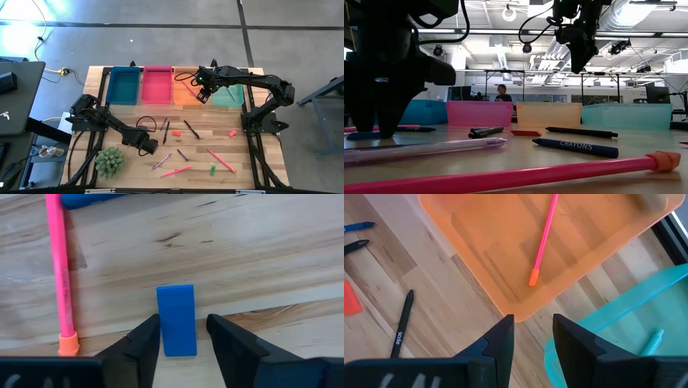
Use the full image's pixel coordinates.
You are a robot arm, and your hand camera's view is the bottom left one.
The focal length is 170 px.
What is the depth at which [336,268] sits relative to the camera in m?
0.09

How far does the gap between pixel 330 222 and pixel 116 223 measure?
0.10 metres

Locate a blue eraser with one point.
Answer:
[176, 320]

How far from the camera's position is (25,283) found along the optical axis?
0.10 metres

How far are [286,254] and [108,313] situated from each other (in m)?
0.10

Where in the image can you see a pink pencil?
(61, 275)

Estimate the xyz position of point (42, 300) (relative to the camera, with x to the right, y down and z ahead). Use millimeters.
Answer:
(-75, 5, 100)

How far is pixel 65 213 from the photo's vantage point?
85 millimetres

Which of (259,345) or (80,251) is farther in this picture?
(80,251)

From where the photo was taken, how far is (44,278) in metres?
0.10

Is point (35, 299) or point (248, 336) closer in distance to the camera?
point (248, 336)

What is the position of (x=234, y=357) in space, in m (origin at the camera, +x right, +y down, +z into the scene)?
(0.027, 0.028, 0.076)

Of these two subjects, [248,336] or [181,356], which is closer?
[248,336]

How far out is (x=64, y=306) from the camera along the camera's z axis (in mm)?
98

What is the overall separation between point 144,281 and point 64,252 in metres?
0.04

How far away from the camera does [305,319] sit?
9.7 cm

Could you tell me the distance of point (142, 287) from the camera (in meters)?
0.10

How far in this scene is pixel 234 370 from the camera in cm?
7.7

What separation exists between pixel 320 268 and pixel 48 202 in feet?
0.45
